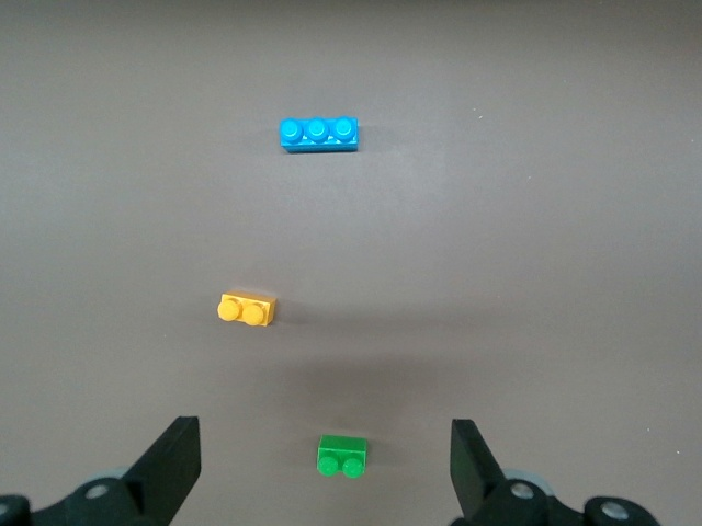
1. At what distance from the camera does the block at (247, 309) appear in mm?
526
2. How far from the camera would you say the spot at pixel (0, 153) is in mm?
559
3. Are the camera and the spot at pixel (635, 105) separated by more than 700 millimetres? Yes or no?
no
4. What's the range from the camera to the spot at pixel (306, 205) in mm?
561
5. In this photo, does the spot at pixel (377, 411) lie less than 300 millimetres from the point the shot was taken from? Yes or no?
no
